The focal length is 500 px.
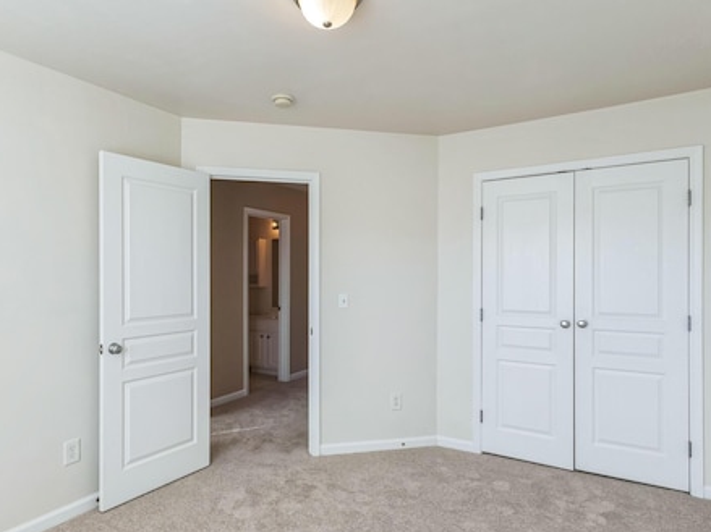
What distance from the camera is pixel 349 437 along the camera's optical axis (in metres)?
3.66

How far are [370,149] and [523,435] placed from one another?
232 cm

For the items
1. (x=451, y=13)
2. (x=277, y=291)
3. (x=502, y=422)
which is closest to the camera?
(x=451, y=13)

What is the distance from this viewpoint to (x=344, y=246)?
3.67 metres

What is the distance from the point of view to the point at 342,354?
3672 mm

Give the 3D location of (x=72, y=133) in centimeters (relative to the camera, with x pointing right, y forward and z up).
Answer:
(-154, 263, 72)

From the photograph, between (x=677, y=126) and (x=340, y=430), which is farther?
(x=340, y=430)

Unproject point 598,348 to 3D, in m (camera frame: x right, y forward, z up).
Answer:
(1.56, 3.33, -0.53)

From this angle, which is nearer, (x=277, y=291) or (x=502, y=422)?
(x=502, y=422)

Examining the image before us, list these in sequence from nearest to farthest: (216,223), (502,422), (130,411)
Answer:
(130,411)
(502,422)
(216,223)

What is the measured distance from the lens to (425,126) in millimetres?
3628

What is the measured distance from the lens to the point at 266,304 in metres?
6.74

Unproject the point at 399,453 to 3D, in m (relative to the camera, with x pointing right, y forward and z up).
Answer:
(0.31, 3.66, -1.36)

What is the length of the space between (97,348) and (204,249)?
35.6 inches

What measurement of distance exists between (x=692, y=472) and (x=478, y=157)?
7.79ft

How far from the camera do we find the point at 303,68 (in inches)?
101

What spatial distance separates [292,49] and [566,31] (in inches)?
47.9

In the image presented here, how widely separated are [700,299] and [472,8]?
7.28ft

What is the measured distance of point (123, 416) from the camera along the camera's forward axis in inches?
109

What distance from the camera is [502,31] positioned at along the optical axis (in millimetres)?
2212

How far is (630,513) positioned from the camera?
279 centimetres

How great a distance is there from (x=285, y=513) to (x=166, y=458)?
2.82ft

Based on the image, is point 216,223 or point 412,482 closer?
point 412,482
